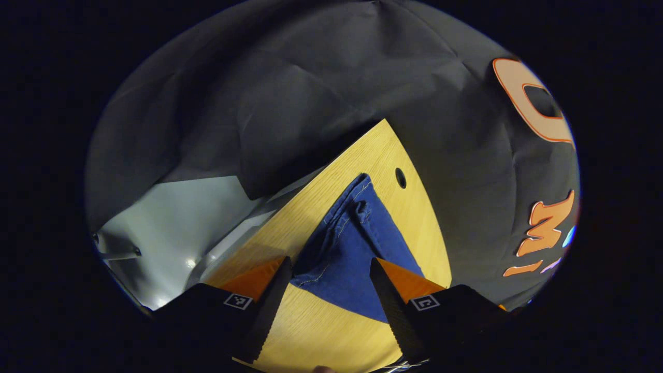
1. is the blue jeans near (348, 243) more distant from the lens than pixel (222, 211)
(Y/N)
N
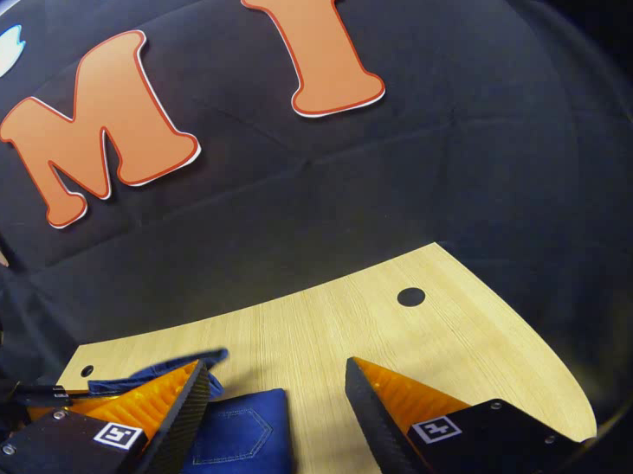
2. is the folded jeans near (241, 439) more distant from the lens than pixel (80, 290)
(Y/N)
N
